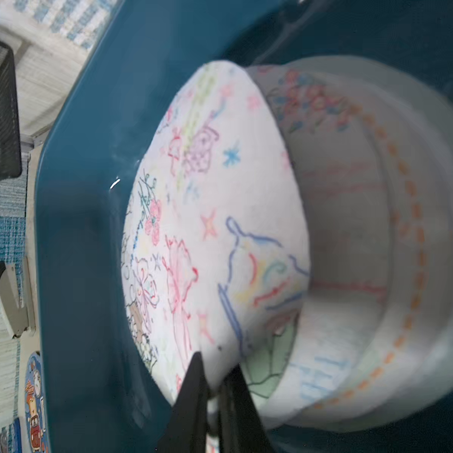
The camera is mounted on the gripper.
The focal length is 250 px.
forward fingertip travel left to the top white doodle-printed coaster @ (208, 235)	1.5 cm
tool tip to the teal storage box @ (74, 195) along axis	15.9 cm
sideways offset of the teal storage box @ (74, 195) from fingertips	Left 13.1 cm
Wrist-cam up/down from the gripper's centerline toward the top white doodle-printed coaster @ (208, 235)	Up
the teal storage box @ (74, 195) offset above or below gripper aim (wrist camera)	Up 0.5 cm
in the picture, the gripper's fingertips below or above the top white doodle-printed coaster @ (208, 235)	Below
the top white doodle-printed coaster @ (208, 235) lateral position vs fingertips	Left 0.2 cm
